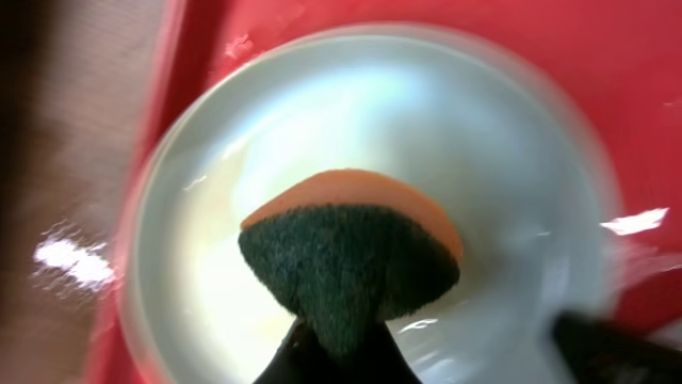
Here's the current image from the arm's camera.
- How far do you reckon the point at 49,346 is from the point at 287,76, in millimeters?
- About 161 mm
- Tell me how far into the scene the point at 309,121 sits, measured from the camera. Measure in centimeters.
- About 13.2 cm
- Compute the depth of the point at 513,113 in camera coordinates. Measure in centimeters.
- About 13.4 cm
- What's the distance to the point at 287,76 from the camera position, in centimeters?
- About 12.9 cm
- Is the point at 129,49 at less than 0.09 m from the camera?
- No
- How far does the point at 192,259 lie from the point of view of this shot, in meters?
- About 0.143 m
